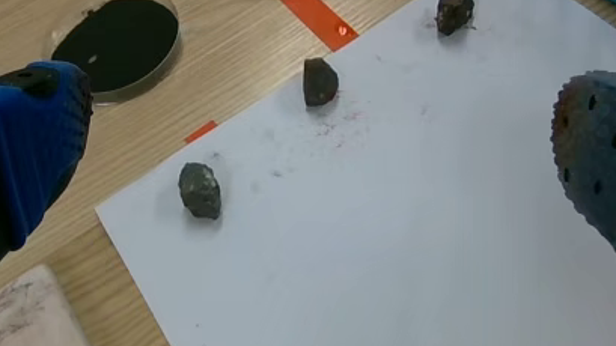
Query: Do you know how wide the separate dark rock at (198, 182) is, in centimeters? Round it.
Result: Roughly 2 cm.
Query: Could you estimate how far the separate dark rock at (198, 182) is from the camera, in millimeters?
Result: Roughly 294 mm.
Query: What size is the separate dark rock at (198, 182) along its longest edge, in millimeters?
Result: It's 27 mm long.
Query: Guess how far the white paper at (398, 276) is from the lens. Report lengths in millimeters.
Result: 275 mm from the camera.
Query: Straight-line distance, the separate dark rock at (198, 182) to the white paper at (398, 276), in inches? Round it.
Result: About 4 in, straight-line.
